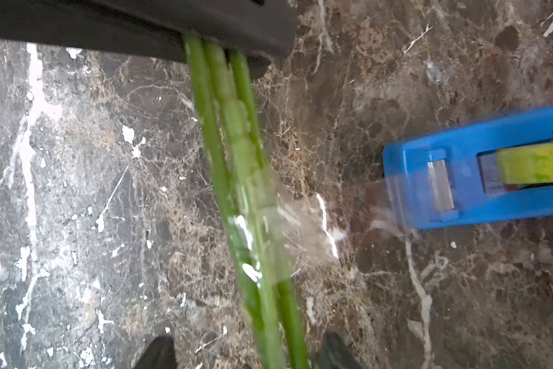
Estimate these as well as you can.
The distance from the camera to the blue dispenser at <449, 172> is 19.0 cm.
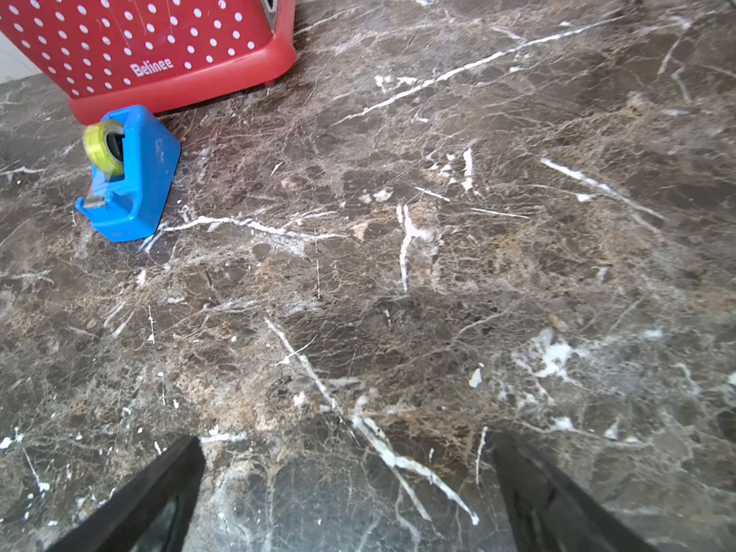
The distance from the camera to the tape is 27.2 cm.
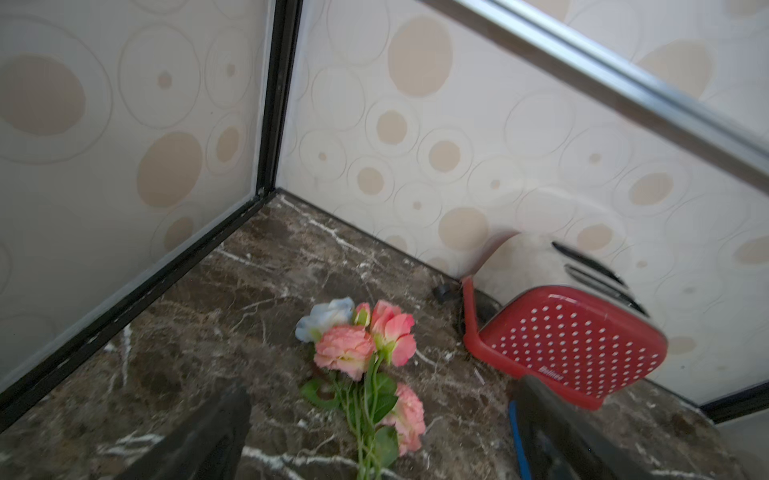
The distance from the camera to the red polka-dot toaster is 40.5 cm.
